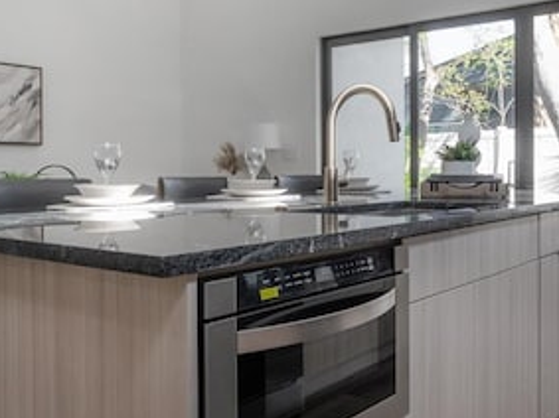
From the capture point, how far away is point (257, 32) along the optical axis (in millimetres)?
6472

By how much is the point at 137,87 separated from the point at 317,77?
1.94 m

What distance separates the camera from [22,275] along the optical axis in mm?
1171

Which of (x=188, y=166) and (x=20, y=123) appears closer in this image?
(x=20, y=123)

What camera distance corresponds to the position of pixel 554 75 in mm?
4695

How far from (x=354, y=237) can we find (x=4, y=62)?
211 inches

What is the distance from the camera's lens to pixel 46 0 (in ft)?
19.8

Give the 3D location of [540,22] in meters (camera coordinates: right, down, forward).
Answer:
(1.95, -1.40, 4.70)

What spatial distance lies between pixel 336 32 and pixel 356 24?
0.23 metres

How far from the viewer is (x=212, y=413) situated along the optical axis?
0.94 m

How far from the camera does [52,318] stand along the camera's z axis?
3.67 ft

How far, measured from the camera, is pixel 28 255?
1.06 meters

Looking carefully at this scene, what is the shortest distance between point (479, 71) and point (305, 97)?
171 cm

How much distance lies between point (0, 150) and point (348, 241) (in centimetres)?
526

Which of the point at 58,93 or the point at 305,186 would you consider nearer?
the point at 305,186

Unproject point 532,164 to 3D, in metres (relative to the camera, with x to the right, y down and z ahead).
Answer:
(1.93, -0.34, 4.83)

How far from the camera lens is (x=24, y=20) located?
5.88 meters

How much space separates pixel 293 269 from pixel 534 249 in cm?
118

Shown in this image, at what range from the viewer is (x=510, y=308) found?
1.81 metres

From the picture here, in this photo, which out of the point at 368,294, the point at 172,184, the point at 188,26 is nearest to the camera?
the point at 368,294

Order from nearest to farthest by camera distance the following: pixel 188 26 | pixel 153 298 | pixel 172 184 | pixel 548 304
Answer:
pixel 153 298, pixel 548 304, pixel 172 184, pixel 188 26

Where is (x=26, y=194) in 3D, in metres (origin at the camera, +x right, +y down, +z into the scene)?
(-0.85, -0.05, 2.32)

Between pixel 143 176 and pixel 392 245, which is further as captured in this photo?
pixel 143 176
